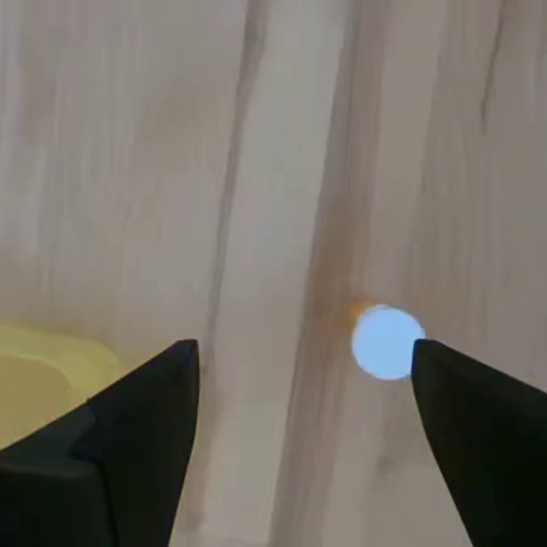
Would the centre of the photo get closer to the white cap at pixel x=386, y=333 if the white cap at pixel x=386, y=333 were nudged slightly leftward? yes
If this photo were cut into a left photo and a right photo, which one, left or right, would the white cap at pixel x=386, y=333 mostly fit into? right
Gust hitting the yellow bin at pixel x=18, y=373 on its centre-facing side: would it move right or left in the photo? left
